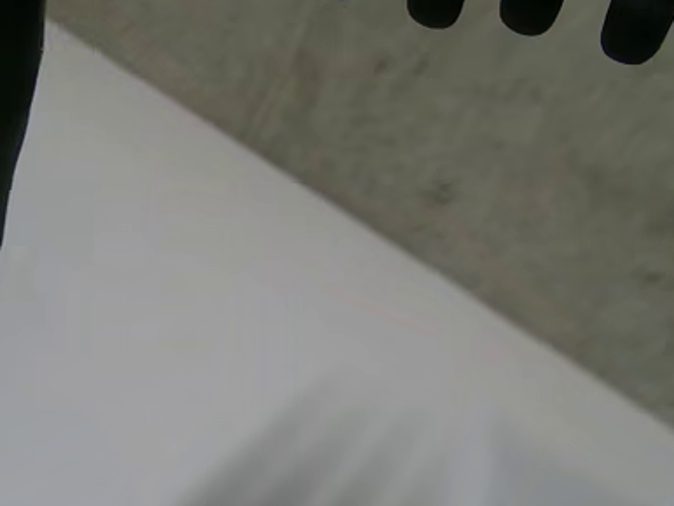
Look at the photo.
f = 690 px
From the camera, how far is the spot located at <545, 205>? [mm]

653mm

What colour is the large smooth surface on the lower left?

White or pale grey

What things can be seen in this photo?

A smooth pale surface with a soft shadow on it, a mottled grey-brown surface, and black gripper fingers at the edges.

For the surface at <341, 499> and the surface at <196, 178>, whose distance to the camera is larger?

the surface at <196, 178>

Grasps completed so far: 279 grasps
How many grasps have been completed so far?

So far, 279 grasps have been completed.

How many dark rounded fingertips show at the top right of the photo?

Three

